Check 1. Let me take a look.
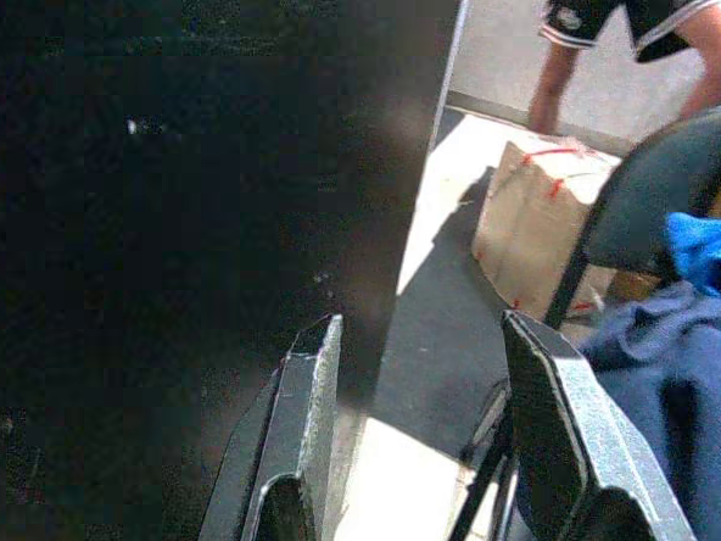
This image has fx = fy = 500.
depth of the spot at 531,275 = 41 inches
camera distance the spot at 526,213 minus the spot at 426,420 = 6 inches
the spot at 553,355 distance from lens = 3 inches
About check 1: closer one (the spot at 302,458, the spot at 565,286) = The spot at 302,458
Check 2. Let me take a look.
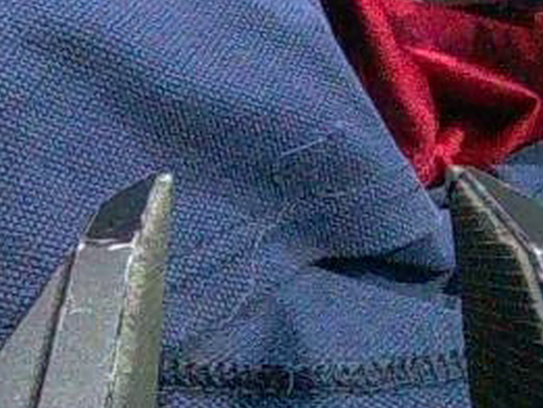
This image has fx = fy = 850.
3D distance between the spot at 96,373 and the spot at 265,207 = 4 inches
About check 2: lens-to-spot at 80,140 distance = 6 inches
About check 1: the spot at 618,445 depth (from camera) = 3 inches
